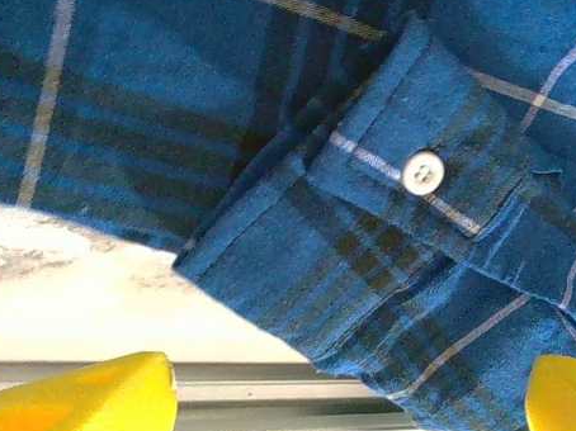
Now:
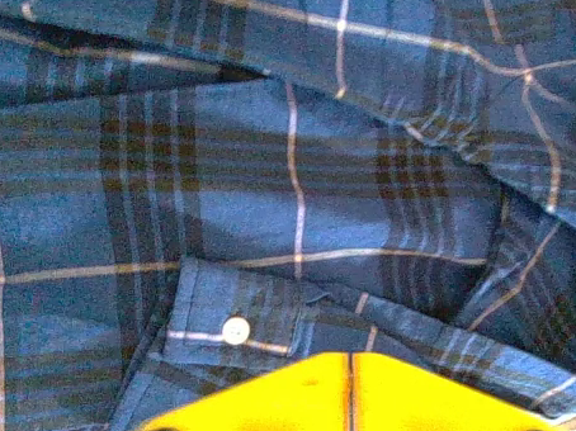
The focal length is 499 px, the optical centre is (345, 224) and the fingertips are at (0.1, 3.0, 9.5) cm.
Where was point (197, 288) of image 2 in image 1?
[409, 79]
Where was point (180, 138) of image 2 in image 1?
out of view
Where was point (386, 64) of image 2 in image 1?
out of view
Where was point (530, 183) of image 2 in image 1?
out of view
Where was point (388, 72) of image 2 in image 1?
out of view
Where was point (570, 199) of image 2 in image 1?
out of view
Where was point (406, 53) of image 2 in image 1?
out of view
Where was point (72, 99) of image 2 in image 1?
out of view
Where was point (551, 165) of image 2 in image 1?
out of view
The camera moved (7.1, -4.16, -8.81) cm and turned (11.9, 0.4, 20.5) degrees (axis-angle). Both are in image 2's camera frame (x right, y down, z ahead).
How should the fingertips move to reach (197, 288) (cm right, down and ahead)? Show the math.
Match in image 1: (409, 79)
Lens distortion: small
Without the rotation = (409, 79) rotated by (-11.9, -0.4, -20.5) degrees = (368, 173)
Parallax in x = 368 − 197 = 171 px
Pixels from centre = 368 − 345 = 23 px
Depth = (focal length × move right − pixels from centre × move ahead) / parallax = (499 × 7.1 − 23 × (-8.81)) / 171 = (3542.9 − (-202.63)) / 171 = 3745.53 / 171 = 21.9 cm
Right of the camera = (x − centre x) × depth / focal length = (197 − 345) × 21.9 / 499 = -6.5 cm
Down from the camera = (y − centre y) × depth / focal length = (288 − 224) × 21.9 / 499 = 2.8 cm
From the fingertips = (right, down, depth) − fingertips = (-6.5, 2.8, 21.9) − (0.1, 3.0, 9.5) = (-6.6, -0.2, 12.4) cm
Between the fingers? no
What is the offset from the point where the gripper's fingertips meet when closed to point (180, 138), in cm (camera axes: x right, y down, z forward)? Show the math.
Match in image 1: out of view, so can't triangulate
Depth by eye ≈ 22.4 cm
Right of the camera = (x − centre x) × depth / focal length = (180 − 345) × 22.4 / 499 = -7.4 cm
Down from the camera = (y − centre y) × depth / focal length = (138 − 224) × 22.4 / 499 = -3.9 cm
From the fingertips = (right, down, depth) − fingertips = (-7.4, -3.9, 22.4) − (0.1, 3.0, 9.5) = (-7.5, -6.9, 12.9) cm
Between the fingers? no
